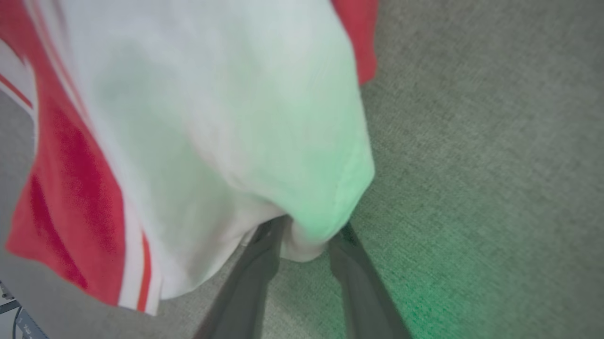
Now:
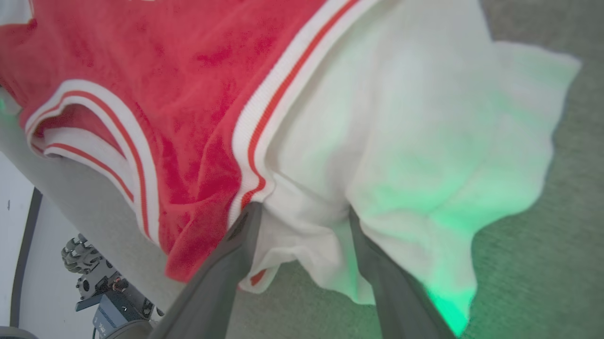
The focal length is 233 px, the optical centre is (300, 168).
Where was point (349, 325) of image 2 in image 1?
out of view
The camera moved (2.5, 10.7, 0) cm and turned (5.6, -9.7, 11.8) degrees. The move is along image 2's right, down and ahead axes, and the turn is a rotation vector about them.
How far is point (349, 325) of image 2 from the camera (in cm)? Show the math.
In image 1: out of view, so can't triangulate
Depth ~ 9.9 cm
